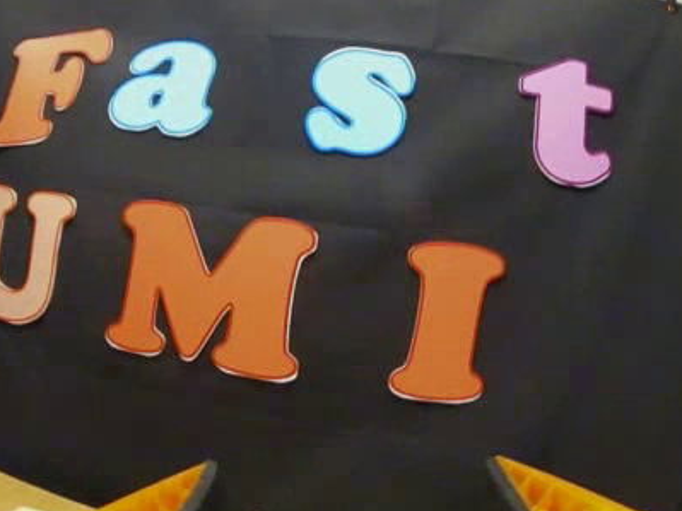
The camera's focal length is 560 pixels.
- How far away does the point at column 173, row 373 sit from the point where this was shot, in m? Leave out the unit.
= 0.804
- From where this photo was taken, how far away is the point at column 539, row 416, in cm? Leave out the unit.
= 76.8
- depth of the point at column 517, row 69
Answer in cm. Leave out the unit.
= 80.6
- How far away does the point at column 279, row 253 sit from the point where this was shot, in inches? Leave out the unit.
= 31.3
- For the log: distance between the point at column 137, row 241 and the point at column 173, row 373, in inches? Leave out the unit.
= 9.1
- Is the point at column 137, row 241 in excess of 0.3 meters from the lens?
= Yes
